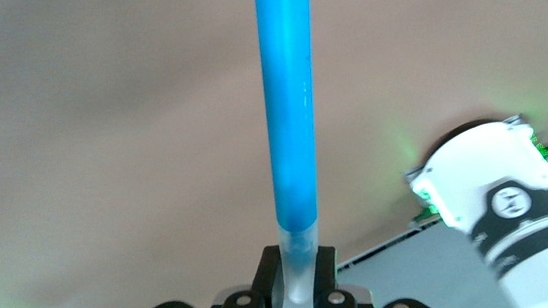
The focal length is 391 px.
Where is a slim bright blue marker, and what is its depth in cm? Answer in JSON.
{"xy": [286, 94], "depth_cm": 11.0}
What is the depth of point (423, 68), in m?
0.425
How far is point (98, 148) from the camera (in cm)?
36.8
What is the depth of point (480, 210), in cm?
47.7
